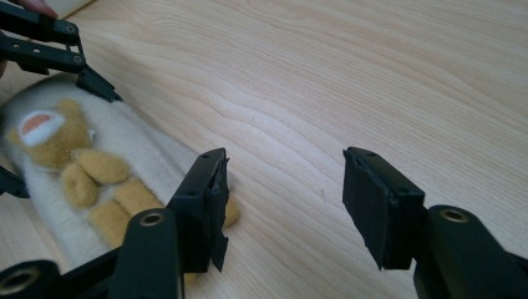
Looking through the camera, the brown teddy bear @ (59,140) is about 15.1 cm away.
